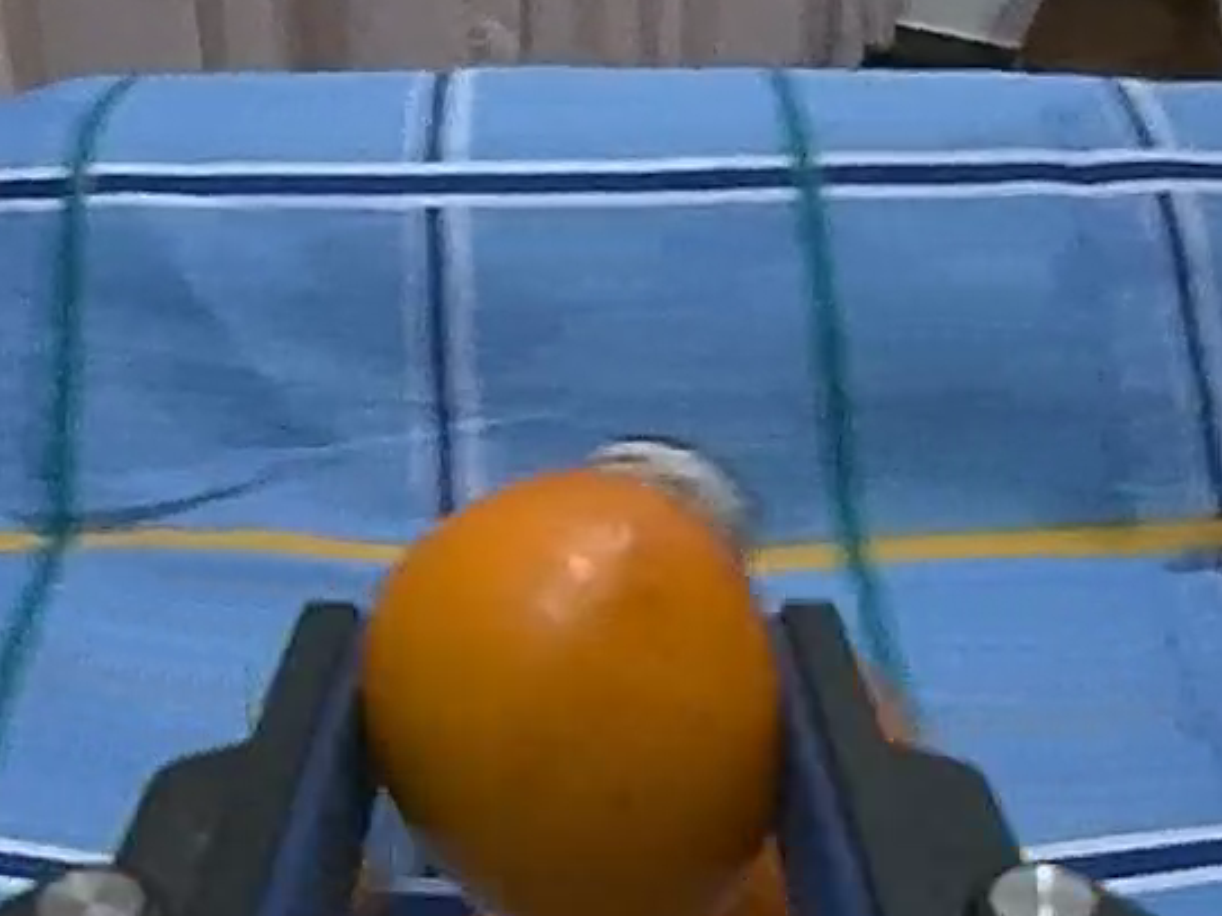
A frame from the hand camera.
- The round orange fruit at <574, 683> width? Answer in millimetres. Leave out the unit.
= 32
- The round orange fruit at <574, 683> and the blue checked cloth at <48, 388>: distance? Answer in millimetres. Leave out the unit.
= 206
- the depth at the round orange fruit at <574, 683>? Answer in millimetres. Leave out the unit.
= 96
